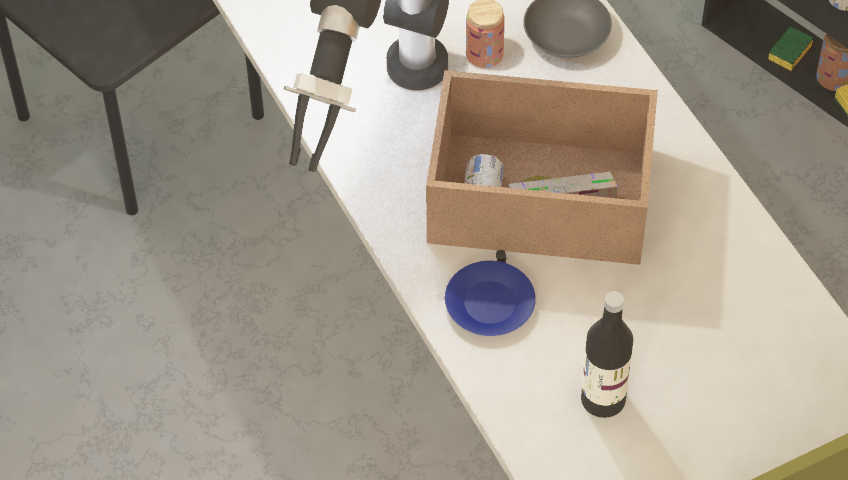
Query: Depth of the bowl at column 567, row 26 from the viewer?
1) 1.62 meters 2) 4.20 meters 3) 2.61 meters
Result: 2
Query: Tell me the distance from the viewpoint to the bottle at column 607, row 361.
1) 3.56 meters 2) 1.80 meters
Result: 1
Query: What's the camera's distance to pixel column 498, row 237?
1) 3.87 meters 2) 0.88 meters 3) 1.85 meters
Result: 1
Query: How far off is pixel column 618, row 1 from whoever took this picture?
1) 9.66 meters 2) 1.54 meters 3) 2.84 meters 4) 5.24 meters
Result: 4
